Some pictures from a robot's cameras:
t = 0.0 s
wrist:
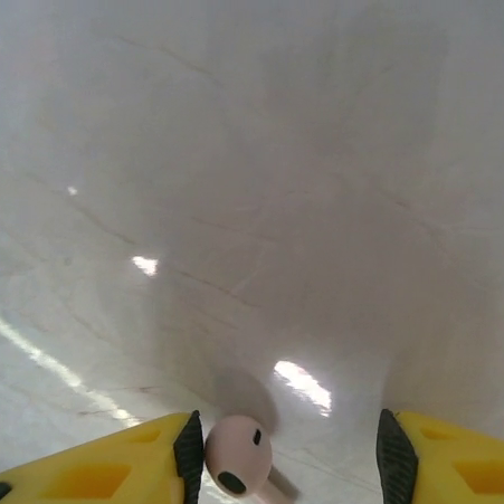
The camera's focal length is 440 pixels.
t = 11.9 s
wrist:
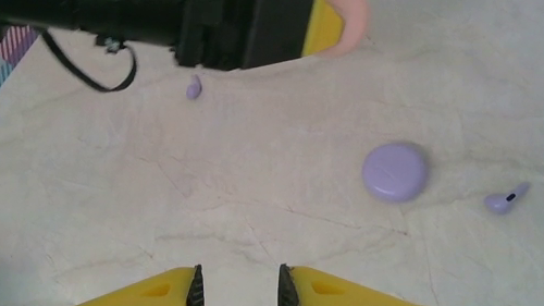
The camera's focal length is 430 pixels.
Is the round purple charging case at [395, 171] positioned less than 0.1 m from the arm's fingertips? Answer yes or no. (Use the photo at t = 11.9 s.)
No.
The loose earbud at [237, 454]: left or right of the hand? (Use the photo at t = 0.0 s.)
Left.
